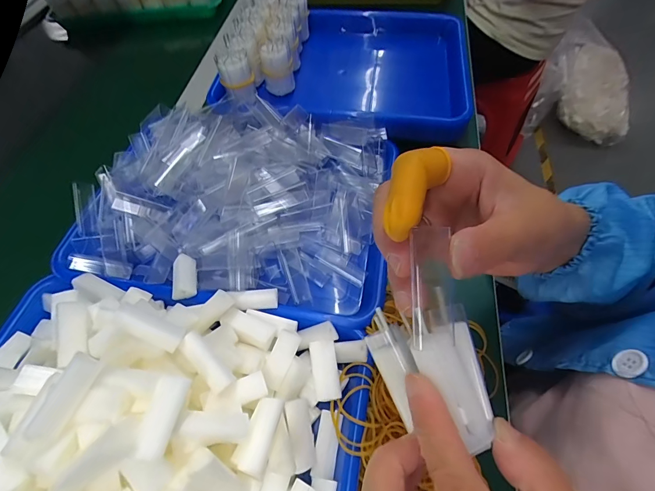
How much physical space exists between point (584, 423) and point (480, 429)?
14.6 centimetres

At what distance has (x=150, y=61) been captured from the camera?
0.76 metres

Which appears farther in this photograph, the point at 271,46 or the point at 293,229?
the point at 271,46

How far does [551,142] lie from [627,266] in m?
1.60

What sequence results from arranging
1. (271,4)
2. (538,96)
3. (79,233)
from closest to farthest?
(79,233) < (271,4) < (538,96)

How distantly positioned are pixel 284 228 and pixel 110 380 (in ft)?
0.63

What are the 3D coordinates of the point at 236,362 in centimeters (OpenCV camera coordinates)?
(-6.8, 8.7, 25.5)

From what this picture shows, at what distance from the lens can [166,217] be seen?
35.6cm

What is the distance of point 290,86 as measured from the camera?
474mm

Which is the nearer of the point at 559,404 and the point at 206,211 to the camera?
the point at 559,404

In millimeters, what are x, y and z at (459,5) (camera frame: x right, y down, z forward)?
(288, -525, 752)

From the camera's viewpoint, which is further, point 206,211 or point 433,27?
point 433,27

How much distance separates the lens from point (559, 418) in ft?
0.90

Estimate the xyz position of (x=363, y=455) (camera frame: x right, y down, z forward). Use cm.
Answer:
(2.6, 15.0, 24.7)

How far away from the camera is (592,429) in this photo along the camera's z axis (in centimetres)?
22.9

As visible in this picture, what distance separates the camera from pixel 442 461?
5.02 inches

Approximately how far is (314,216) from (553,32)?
37.85 inches

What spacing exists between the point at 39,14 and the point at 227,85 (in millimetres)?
555

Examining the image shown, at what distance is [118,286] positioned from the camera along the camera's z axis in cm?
32.4

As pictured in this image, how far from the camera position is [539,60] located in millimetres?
967

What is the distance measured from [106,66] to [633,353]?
985mm

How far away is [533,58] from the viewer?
0.96 meters

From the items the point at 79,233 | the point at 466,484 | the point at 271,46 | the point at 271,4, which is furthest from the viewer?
the point at 271,4
